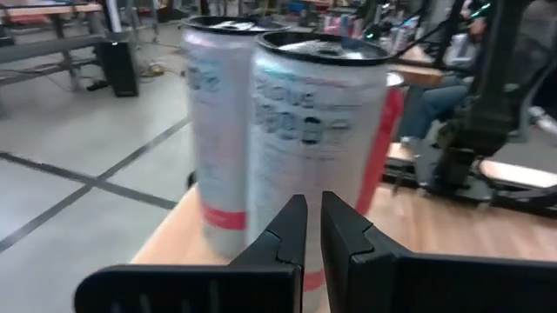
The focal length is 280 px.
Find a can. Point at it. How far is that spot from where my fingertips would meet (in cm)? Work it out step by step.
Where the fingertips would meet: pixel (306, 208), depth ≈ 11.0 cm
Can: pixel (218, 37), depth ≈ 13.2 cm
Forward = object depth − fingertip depth = 13.2 − 11.0 = 2.2 cm
Right of the fingertips ≈ -3.9 cm
Down from the fingertips ≈ -7.6 cm
Straight-line distance = √(forward² + right² + down²) = √(2.2² + (-3.9)² + (-7.6)²) = 8.8 cm
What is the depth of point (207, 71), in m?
0.136
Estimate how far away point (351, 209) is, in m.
0.088
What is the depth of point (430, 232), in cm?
44.7
